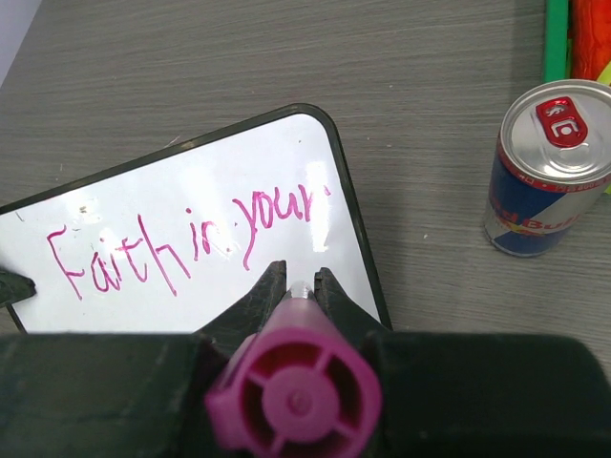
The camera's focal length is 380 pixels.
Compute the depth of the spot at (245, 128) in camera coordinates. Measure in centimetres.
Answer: 20.9 centimetres.
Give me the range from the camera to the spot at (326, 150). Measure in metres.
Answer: Maybe 0.202 metres.
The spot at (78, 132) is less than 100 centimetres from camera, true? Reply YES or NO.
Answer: YES.
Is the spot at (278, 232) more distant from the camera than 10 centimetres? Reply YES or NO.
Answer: YES.
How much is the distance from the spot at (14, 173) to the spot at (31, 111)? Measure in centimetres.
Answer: Somewhere around 10.8 centimetres.
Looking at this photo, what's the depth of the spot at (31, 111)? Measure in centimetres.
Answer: It's about 57.3 centimetres away.
